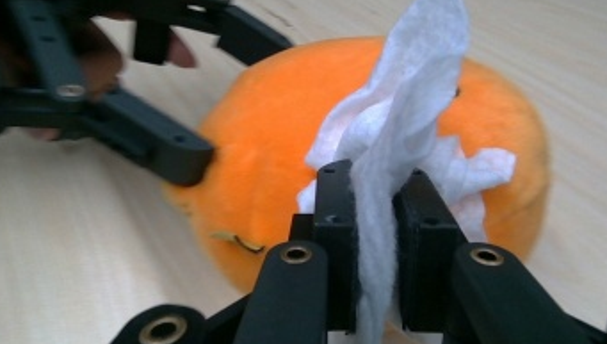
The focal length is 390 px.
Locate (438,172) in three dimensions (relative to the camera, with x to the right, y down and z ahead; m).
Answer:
(0.033, 0.000, 0.093)

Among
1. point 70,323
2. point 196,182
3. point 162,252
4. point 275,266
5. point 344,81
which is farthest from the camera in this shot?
point 162,252

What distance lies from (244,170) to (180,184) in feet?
0.114

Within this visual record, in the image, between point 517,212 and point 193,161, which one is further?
point 193,161

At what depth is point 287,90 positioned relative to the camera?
4.86 inches

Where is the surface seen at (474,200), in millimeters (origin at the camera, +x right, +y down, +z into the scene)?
(44, 7, 97)

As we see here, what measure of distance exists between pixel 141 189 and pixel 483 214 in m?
0.188

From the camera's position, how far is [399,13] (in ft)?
1.194

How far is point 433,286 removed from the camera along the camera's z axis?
0.240ft

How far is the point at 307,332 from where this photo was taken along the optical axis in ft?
0.170

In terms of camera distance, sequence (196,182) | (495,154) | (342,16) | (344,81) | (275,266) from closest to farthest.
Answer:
(275,266) → (495,154) → (344,81) → (196,182) → (342,16)

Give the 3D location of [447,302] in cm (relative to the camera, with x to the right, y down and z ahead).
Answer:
(2.7, 2.5, 7.2)

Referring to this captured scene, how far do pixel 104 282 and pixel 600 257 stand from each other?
0.240m

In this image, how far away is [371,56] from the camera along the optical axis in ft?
0.418

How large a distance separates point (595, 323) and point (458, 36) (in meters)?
0.153

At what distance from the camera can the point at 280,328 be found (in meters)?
0.053

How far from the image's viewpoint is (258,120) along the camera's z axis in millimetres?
119

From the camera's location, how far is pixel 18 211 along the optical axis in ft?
0.716

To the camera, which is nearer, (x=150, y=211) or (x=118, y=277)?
(x=118, y=277)

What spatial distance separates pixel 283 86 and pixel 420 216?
70 mm

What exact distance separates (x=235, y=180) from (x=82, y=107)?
2.28 inches

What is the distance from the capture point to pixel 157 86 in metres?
0.296
